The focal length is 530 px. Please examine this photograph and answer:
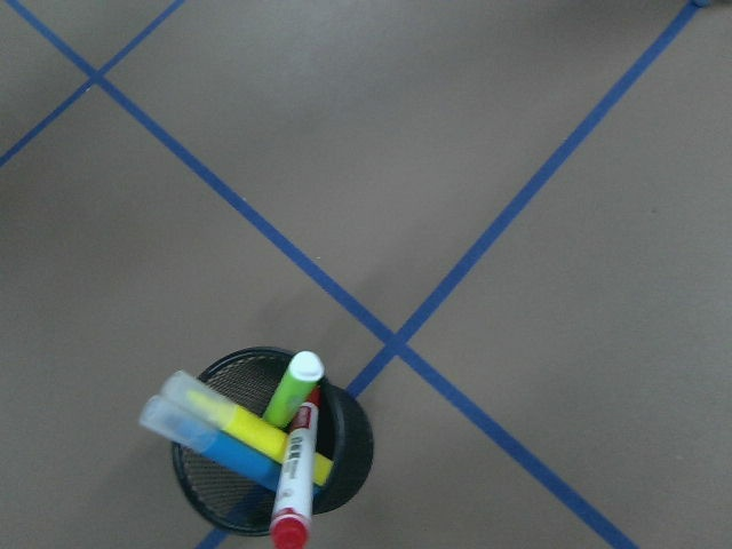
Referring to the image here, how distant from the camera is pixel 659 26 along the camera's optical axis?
407mm

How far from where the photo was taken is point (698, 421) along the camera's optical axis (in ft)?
1.01

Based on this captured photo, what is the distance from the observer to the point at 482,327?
35.3cm

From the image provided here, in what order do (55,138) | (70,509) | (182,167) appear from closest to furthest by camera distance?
1. (70,509)
2. (182,167)
3. (55,138)

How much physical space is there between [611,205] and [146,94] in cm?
41.3

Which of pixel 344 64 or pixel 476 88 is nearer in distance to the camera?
pixel 476 88

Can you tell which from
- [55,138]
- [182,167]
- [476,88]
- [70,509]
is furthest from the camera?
[55,138]

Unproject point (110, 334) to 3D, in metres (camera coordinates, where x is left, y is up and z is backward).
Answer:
(0.198, -0.048, -0.409)

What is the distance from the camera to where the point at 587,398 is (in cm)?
32.4

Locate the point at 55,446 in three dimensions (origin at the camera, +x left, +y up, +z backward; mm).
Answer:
(227, -127, -384)

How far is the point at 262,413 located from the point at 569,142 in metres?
0.29

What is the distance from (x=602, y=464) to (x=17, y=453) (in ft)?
1.33

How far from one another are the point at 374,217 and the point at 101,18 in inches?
15.18

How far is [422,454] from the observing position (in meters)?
0.33

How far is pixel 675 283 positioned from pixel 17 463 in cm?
47.6

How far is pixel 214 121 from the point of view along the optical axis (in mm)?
464

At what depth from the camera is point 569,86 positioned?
1.327 ft

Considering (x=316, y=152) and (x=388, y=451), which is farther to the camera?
(x=316, y=152)

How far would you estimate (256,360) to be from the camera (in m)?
0.29

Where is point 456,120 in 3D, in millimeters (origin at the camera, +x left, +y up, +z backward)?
(-71, 119, -413)

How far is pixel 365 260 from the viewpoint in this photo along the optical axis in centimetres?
38.7

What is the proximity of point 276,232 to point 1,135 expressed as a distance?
32.0cm

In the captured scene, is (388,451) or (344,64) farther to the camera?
(344,64)
